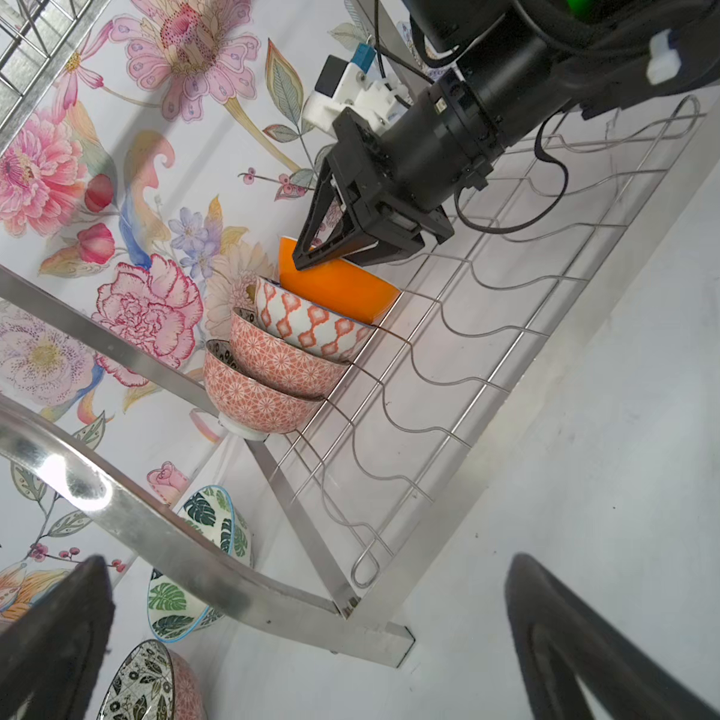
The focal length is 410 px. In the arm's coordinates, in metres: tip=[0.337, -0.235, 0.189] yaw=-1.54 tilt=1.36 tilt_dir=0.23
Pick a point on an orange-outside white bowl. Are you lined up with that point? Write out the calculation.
Orange-outside white bowl: pixel (337, 290)
Spot straight below the gripper: (575, 691)
Offset right in the image ≈ -0.036 m
Offset up in the image ≈ 0.218 m
Image right, in the arm's axes = (cos(yaw), sin(yaw)) = (cos(-1.54), sin(-1.54)) = (0.031, -1.000)
Image up, in the arm's axes = (-sin(yaw), cos(yaw)) = (1.000, 0.031)
Move = offset right · image right + offset up · image up = -0.036 · (0.031, -1.000) + 0.218 · (1.000, 0.031) = (0.217, 0.043) m
New position = tip + move = (0.337, -0.235) + (0.217, 0.043) = (0.554, -0.192) m
Length of the move = √(0.217² + 0.043²) = 0.221 m
Lined up (within 0.02 m)? 0.221 ≥ 0.02, so no
